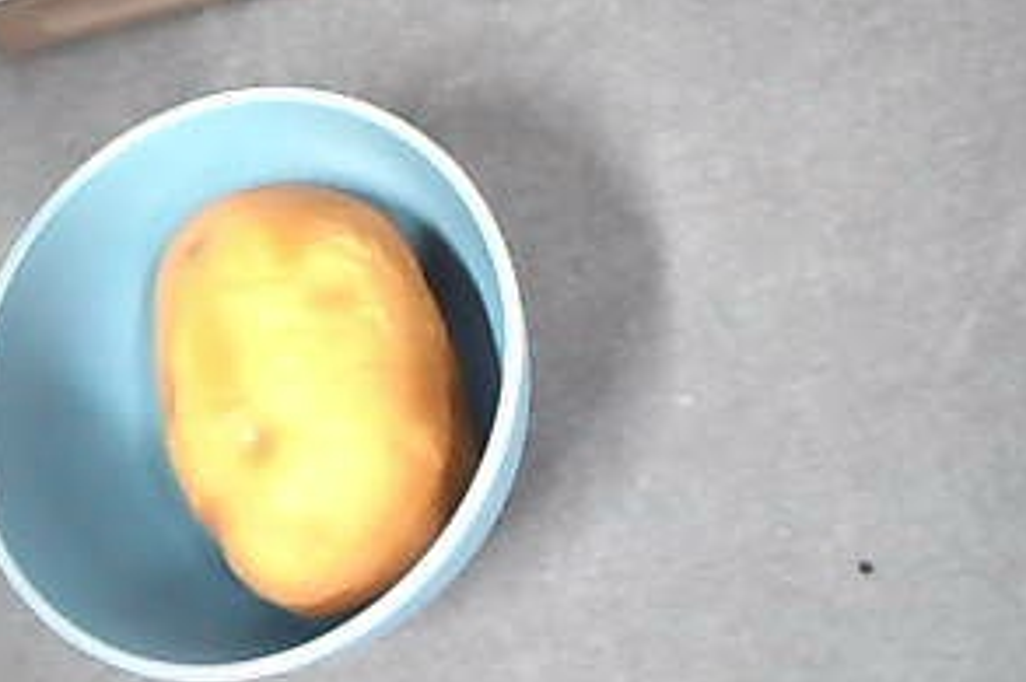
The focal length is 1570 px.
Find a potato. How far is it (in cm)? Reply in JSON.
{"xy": [309, 382], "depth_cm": 29.4}
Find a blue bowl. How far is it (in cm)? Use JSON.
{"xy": [92, 536], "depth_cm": 33.3}
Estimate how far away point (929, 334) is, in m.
0.312
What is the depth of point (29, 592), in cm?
30.8
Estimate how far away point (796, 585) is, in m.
0.310
